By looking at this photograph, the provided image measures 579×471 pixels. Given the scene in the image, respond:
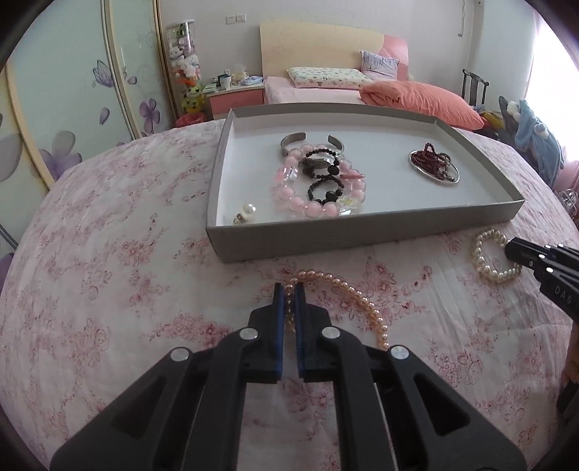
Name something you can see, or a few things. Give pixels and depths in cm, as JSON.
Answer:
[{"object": "tray", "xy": [362, 232], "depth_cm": 13.6}, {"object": "bedspread", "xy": [109, 290], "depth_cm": 12.7}]

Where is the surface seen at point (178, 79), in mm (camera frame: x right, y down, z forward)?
(-958, -1358, 1397)

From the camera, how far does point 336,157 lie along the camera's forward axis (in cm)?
19.3

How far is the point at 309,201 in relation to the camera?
16.6cm

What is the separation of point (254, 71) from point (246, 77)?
0.172 metres

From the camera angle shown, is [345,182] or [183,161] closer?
[345,182]

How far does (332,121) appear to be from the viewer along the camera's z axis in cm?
27.2

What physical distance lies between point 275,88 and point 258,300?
1.722 metres

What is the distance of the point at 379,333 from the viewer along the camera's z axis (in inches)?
4.40

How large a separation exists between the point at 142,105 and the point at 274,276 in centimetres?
171.9

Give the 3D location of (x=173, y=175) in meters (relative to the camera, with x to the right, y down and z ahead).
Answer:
(-0.126, -0.067, 0.215)

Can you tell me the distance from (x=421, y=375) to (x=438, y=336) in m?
0.081

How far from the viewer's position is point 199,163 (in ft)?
0.740

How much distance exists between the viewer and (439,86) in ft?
5.938

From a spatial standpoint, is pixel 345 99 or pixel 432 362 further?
pixel 345 99

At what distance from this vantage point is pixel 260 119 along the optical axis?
25.9 cm

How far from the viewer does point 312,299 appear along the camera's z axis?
12.9 cm

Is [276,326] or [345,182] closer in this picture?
[276,326]
